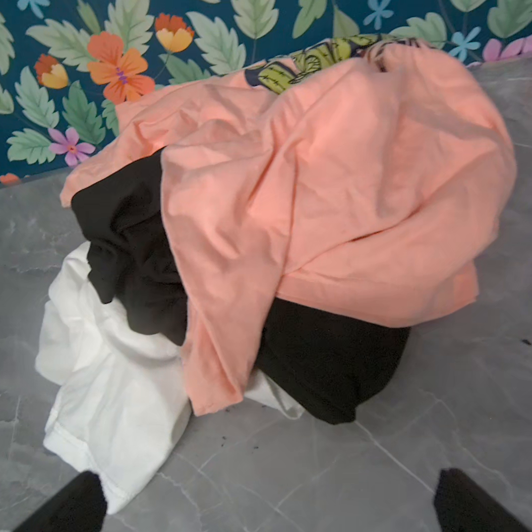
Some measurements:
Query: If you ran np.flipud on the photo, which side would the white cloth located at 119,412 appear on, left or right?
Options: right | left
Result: left
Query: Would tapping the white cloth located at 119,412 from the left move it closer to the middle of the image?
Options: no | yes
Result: yes
